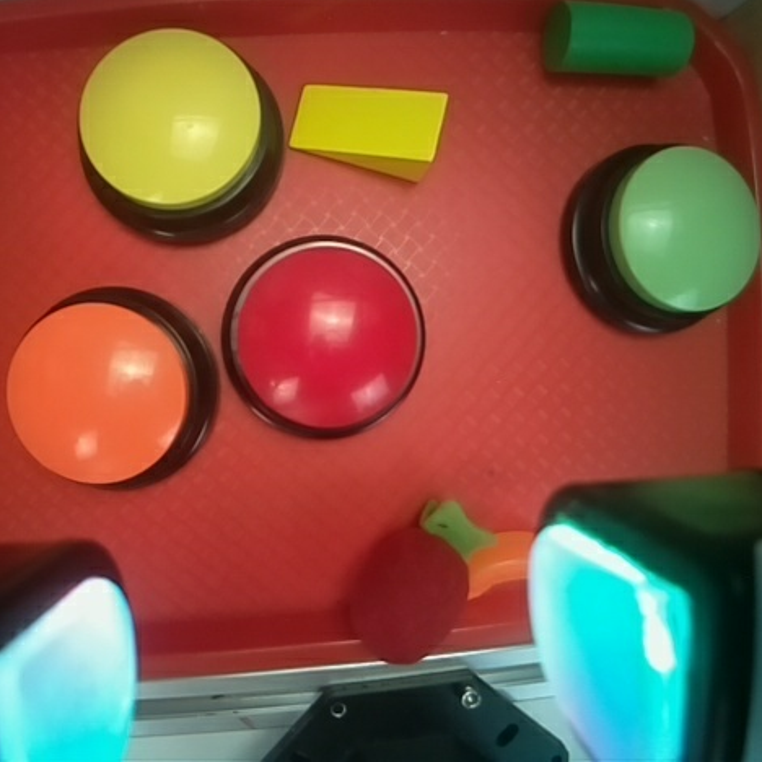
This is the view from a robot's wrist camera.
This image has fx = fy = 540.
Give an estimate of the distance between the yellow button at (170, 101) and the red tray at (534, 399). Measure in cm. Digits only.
20.0
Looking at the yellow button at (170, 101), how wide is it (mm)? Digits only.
69
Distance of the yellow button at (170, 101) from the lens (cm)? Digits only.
19.9
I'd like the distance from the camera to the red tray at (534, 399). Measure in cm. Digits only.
24.9
